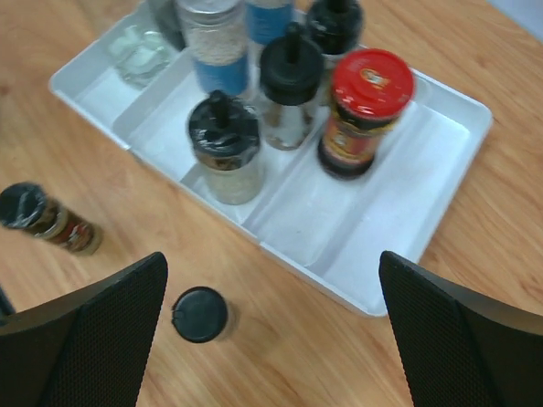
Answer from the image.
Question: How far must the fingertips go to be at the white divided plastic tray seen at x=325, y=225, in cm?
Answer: Approx. 24.3 cm

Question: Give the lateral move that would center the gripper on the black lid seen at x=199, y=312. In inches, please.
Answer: Left: 2.1 in

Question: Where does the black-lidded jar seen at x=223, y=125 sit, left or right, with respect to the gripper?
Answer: Left

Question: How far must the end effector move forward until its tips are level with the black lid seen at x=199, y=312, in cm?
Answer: Approx. 3.3 cm

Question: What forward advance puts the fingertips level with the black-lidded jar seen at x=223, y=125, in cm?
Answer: Approx. 16.3 cm

